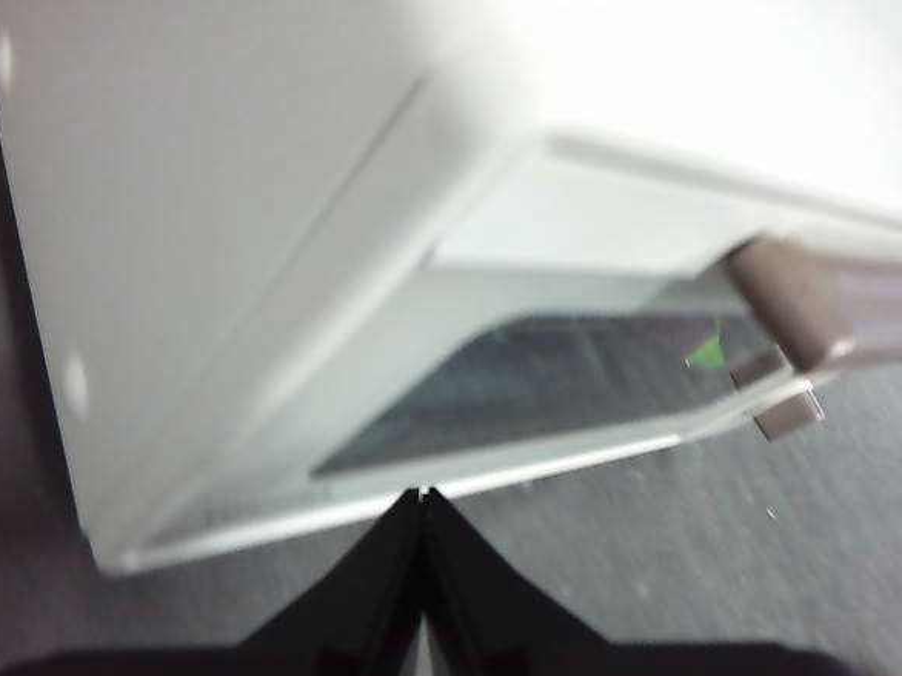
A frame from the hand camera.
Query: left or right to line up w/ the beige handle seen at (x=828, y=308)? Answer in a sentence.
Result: For the beige handle seen at (x=828, y=308), it's right.
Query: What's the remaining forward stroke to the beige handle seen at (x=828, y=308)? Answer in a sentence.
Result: I'd say 20 millimetres.
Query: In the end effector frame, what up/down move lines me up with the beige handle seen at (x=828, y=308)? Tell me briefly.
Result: 36 millimetres up in the wrist view.
